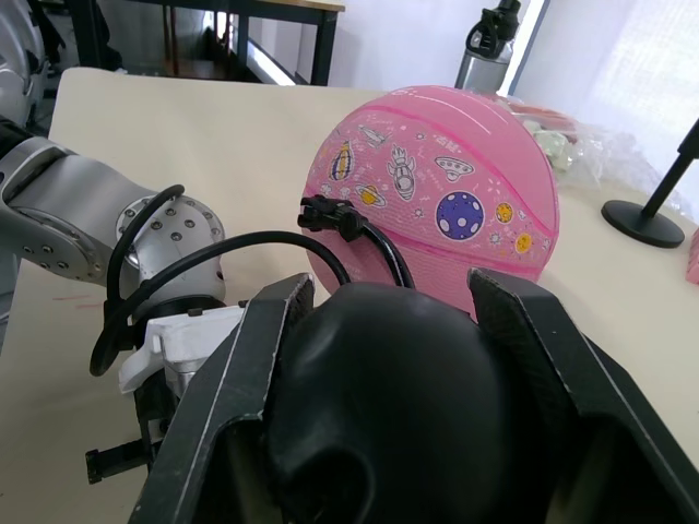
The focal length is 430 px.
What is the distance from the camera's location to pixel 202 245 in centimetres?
23.4

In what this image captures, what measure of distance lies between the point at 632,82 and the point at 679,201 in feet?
0.761

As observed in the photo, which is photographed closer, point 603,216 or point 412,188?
point 412,188

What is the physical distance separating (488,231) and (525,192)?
3.4cm

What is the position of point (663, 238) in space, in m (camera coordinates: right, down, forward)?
(0.391, -0.026, 0.529)

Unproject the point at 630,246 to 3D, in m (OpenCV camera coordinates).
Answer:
(0.343, -0.016, 0.520)

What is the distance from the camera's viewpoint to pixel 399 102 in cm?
25.1

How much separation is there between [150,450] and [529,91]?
0.988m

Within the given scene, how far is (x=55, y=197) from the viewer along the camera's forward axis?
21.0cm

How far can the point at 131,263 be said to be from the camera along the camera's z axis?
21.5cm

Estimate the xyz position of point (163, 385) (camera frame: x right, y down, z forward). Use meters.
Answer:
(-0.082, 0.055, 0.183)

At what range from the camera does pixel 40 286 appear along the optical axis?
0.963ft

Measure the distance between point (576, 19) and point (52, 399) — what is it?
1003mm

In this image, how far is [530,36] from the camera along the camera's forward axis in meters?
0.901

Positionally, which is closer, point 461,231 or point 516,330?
point 516,330

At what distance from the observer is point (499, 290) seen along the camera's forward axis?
3.07 inches

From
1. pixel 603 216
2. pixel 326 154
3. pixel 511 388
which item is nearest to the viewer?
pixel 511 388

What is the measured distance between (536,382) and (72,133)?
574 millimetres

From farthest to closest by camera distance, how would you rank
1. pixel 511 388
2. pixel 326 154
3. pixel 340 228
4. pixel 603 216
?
pixel 603 216, pixel 326 154, pixel 340 228, pixel 511 388

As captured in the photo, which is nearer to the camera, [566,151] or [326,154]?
[326,154]

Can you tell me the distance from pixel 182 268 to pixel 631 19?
884 millimetres

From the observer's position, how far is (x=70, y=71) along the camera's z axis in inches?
25.17

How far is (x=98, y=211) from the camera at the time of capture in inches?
8.59
